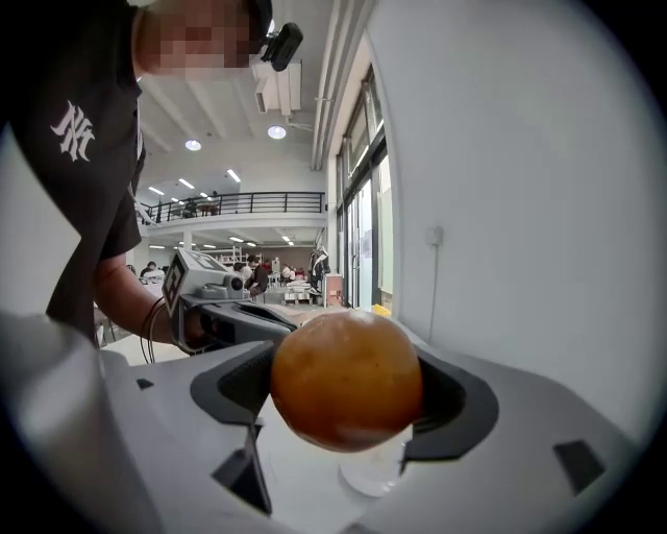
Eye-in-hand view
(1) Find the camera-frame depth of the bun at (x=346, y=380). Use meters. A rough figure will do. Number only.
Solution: 0.05
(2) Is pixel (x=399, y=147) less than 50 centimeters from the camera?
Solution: No
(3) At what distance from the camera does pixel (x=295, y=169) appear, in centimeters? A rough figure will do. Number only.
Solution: 454
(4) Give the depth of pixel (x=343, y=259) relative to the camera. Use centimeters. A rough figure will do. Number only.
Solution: 370
